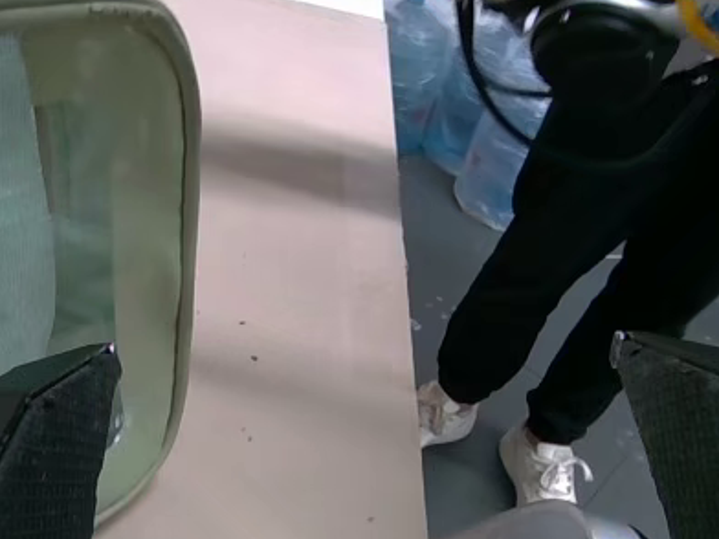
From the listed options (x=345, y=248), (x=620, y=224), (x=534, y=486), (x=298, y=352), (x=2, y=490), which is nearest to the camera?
(x=2, y=490)

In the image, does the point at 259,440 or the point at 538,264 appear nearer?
the point at 259,440

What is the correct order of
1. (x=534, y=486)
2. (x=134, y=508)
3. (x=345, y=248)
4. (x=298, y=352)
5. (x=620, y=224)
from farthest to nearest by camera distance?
(x=534, y=486)
(x=620, y=224)
(x=345, y=248)
(x=298, y=352)
(x=134, y=508)

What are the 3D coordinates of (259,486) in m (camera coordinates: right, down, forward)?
(-0.033, 0.071, 0.230)

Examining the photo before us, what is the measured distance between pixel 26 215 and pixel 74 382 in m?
0.080

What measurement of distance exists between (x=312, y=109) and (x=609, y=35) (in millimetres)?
193

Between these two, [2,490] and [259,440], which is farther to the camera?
[259,440]

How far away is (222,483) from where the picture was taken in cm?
22.8

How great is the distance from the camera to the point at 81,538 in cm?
8.1

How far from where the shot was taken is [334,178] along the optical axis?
0.408 metres

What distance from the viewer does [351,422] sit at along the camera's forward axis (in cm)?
26.4

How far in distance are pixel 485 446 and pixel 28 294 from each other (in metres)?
1.116

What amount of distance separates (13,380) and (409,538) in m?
0.175

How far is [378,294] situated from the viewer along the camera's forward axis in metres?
0.333

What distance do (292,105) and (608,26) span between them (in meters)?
0.202

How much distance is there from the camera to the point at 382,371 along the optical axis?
292 mm

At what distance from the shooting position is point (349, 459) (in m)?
0.249

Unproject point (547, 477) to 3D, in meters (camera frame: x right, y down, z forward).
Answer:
(0.288, 0.320, 1.105)

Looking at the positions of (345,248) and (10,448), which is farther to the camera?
(345,248)

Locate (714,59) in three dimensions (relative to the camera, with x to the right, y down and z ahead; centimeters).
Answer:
(16.4, -9.7, 35.2)

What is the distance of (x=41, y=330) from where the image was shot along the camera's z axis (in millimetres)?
160

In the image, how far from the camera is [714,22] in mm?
329

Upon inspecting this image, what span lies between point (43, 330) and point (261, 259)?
0.577 feet
